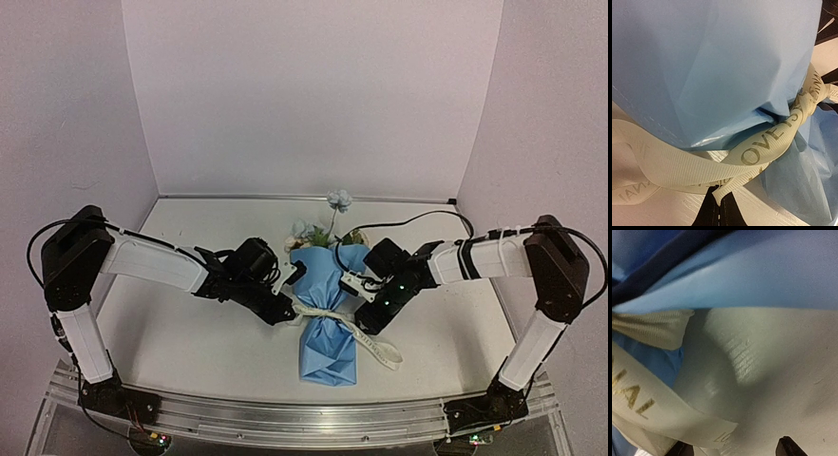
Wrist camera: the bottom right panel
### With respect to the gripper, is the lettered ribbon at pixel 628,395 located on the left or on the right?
In this image, the lettered ribbon at pixel 628,395 sits on the gripper's left.

